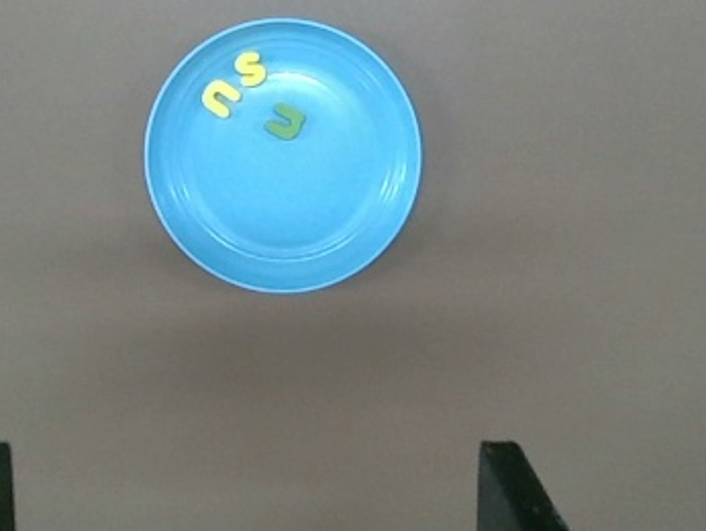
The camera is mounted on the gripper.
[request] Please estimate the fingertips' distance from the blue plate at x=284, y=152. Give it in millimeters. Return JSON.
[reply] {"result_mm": 423}
